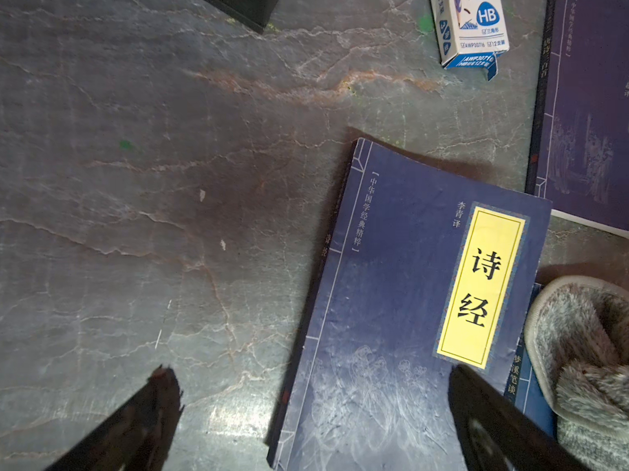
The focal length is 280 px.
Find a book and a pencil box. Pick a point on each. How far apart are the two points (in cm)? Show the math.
Book: pixel (391, 321), depth: about 17.6 cm
Pencil box: pixel (473, 20), depth: about 19.5 cm
Gap across the image: about 20.4 cm
Depth gap = 19.5 - 17.6 = 1.9 cm
Total distance = sqrt(gap across the image^2 + depth gap^2) = sqrt(20.4^2 + 1.9^2) = 20.5 cm
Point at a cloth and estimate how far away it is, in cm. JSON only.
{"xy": [612, 364], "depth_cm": 19.7}
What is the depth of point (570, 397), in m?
0.20
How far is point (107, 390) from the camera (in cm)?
14.2
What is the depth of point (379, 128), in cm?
18.9
